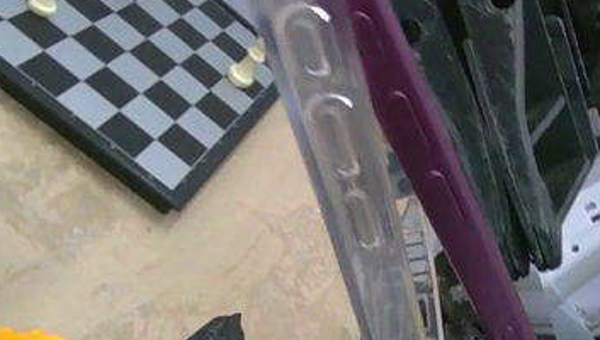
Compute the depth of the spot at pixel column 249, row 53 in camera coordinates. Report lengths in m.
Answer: 0.772 m
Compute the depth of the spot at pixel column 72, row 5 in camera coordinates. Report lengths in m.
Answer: 0.653 m
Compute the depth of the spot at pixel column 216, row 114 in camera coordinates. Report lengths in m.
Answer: 0.669 m
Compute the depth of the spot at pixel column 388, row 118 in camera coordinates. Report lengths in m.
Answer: 0.116 m
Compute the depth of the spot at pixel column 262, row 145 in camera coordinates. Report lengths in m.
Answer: 0.716 m
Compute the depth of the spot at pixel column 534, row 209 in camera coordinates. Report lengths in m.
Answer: 0.176 m
